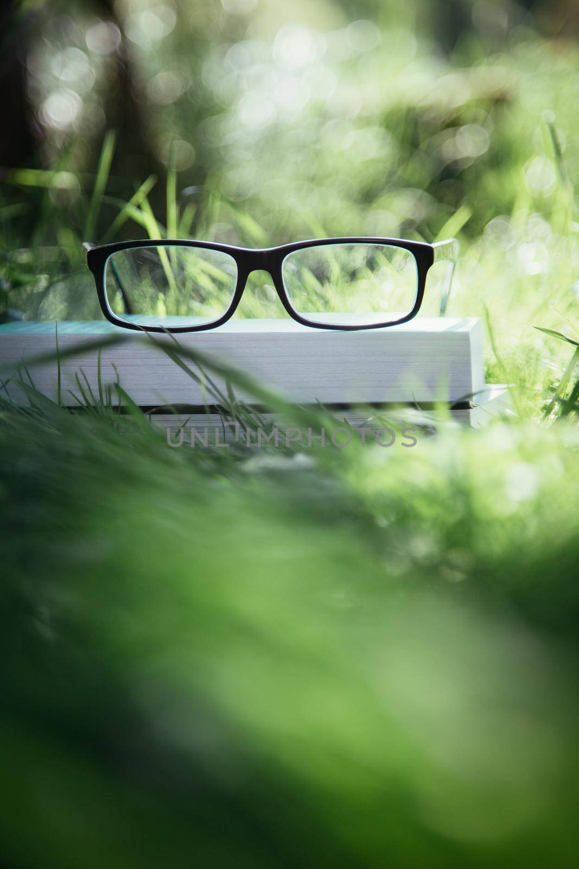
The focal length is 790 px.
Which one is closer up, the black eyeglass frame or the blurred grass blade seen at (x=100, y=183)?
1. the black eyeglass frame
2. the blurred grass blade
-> 1
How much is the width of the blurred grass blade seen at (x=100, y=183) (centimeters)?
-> 0.6 centimetres
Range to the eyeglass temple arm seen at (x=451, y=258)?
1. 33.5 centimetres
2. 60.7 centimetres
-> 1
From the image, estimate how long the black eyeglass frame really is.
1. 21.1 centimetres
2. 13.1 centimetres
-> 2
